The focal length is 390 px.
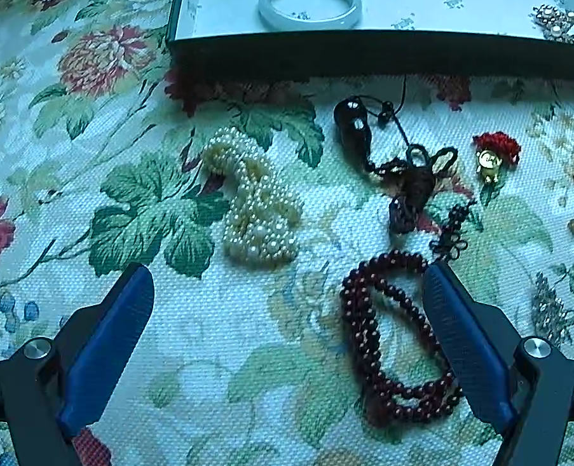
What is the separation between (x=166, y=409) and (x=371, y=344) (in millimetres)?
87

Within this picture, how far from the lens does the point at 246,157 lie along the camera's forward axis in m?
0.171

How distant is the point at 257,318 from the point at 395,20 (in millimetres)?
207

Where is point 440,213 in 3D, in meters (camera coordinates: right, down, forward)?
(0.073, -0.008, 0.177)

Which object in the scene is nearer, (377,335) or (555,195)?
(377,335)

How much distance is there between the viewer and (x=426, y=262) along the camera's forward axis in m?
0.157

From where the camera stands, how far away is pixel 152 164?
18.9 centimetres

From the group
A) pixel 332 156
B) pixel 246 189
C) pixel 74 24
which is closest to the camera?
pixel 246 189

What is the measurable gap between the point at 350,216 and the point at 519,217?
0.089 m

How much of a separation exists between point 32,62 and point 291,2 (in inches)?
7.70

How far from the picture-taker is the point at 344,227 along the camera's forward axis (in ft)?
0.576

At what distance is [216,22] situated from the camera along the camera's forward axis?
226mm

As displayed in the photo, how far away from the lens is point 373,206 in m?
0.179

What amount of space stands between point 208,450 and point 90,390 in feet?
0.273

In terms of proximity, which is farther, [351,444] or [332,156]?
[332,156]

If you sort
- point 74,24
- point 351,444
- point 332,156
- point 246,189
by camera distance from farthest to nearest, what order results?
point 74,24
point 332,156
point 246,189
point 351,444

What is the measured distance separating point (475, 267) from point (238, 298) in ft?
0.354

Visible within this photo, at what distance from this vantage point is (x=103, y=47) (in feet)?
0.728

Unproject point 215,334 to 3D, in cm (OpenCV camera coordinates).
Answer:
(-2.9, 4.3, 15.9)

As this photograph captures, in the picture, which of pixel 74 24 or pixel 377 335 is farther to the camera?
pixel 74 24

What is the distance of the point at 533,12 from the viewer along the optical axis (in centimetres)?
23.7

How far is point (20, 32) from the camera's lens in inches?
9.36

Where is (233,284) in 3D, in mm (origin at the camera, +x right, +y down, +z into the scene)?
(-23, 22, 167)
